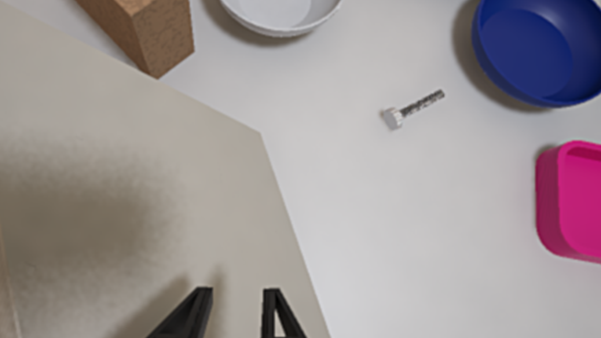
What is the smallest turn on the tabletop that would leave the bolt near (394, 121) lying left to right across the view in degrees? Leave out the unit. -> 30
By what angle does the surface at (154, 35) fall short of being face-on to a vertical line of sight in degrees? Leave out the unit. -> 90
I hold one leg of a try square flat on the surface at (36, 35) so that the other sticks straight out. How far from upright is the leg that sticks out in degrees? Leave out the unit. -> 63
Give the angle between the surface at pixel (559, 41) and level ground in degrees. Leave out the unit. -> 1
